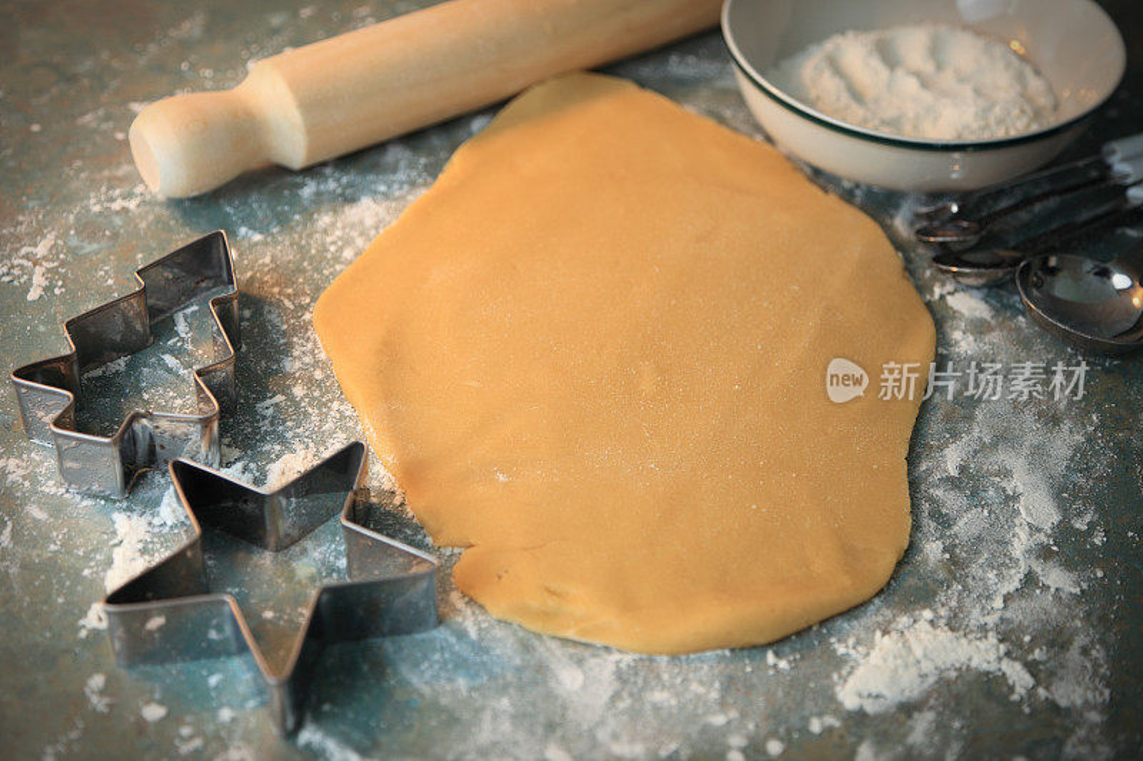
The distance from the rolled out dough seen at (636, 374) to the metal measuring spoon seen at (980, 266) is 127 mm.
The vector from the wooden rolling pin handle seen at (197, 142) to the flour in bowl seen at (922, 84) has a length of 247 mm.
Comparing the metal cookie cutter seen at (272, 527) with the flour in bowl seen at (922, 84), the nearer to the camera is the metal cookie cutter.
